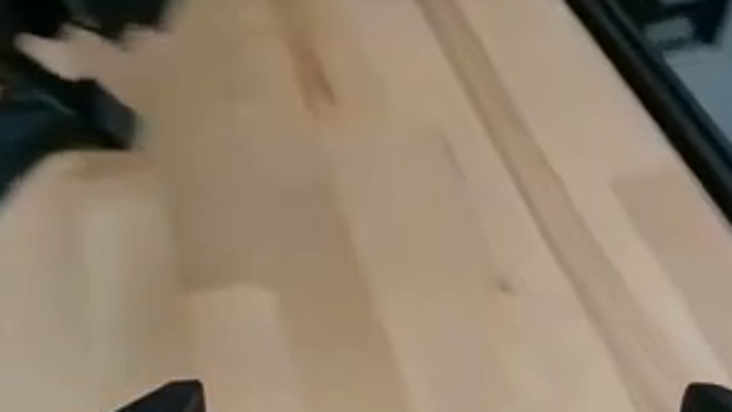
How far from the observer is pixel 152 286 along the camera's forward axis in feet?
1.34

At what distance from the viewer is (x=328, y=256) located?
0.42 meters

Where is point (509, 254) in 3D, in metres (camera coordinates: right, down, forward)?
(0.073, 0.025, 0.411)

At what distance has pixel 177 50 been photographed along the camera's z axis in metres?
0.54

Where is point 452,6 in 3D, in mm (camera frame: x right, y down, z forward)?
(58, -134, 559)

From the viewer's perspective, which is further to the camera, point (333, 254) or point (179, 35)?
point (179, 35)

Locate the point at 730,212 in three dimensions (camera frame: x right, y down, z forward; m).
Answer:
(0.190, 0.004, 0.424)

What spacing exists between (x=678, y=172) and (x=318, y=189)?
0.20 m

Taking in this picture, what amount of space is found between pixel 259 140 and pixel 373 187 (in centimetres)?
7.9

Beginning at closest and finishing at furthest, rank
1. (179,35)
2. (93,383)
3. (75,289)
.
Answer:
(93,383)
(75,289)
(179,35)

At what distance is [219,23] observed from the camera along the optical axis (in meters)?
0.56

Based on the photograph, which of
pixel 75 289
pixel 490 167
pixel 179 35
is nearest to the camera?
pixel 75 289

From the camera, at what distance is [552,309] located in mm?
387

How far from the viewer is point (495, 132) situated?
18.60 inches

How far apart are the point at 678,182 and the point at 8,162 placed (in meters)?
0.33

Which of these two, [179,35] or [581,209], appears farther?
[179,35]

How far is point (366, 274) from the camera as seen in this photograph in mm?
407

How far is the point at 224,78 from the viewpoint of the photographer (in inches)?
20.48

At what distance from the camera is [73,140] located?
1.160ft

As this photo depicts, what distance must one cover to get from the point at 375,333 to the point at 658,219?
16.1cm

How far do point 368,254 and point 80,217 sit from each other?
0.16 m

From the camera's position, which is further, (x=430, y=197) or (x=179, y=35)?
(x=179, y=35)

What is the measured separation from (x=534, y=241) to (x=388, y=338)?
0.10 metres
